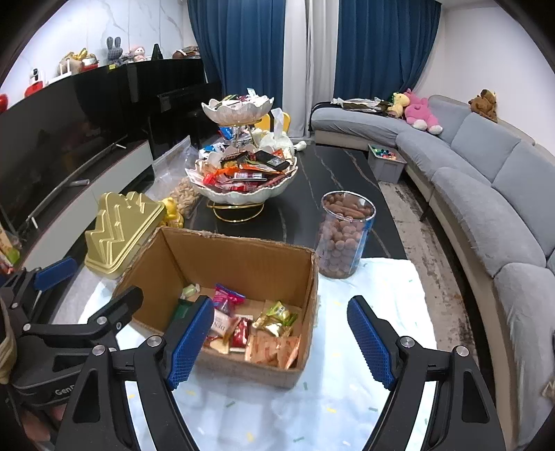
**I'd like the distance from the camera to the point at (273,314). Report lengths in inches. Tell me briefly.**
Its depth is about 12.9 in.

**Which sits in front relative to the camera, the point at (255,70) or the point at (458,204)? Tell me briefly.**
That would be the point at (458,204).

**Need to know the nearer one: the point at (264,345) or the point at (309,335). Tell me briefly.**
It's the point at (309,335).

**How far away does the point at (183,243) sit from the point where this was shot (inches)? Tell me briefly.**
Close to 11.7 in.

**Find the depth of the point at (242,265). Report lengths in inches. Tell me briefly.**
Roughly 11.9 in.

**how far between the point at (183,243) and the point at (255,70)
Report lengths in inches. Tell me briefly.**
About 96.6 in, straight-line.

